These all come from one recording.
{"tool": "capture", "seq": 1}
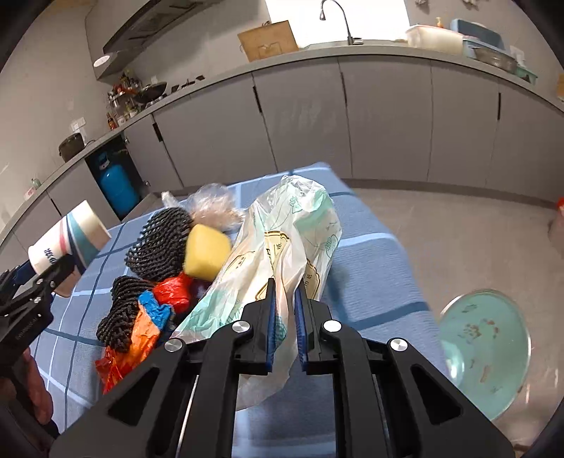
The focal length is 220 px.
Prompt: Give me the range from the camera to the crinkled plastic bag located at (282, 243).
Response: 118 mm

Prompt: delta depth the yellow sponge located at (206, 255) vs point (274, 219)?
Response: 97 mm

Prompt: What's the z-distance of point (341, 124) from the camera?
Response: 940 mm

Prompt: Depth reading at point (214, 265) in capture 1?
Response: 230 mm

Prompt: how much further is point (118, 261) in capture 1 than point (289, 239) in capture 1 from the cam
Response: 220 mm

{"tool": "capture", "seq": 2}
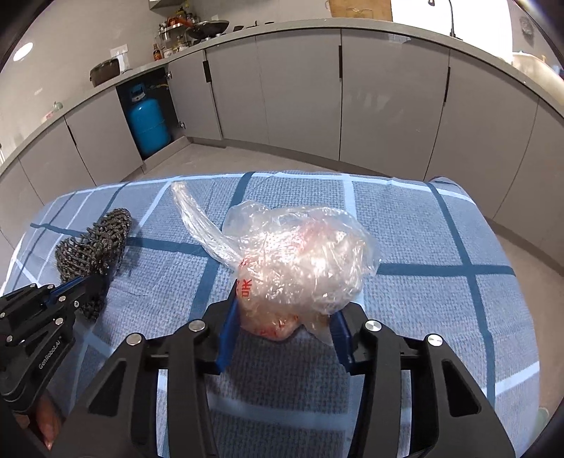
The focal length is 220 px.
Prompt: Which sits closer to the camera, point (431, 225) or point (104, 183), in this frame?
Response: point (431, 225)

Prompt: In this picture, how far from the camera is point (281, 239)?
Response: 101 mm

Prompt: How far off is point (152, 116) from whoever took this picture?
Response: 1284 mm

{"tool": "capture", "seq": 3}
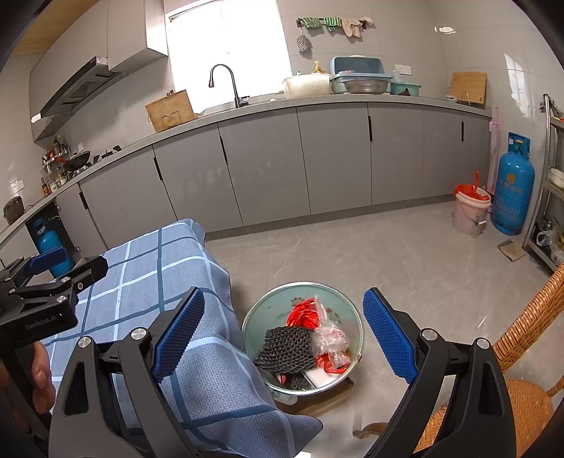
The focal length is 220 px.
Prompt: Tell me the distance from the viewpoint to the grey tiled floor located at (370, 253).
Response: 1080 mm

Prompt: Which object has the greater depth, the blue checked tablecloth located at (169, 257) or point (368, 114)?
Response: point (368, 114)

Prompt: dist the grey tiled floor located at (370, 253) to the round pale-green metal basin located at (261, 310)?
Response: 835 mm

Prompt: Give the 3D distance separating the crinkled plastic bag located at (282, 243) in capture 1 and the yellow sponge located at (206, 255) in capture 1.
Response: 141 mm

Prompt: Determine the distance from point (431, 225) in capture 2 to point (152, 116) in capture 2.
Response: 1816 mm

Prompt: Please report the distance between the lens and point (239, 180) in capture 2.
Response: 224 mm

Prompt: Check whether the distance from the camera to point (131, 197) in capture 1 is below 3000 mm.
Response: yes

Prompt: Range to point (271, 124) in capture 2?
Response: 1088 mm

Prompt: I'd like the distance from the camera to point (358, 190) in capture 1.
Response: 1173 mm

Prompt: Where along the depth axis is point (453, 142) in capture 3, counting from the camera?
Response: 1098 mm

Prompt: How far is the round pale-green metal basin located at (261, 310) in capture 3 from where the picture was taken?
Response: 418 mm

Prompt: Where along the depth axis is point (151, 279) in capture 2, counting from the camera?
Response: 151 mm

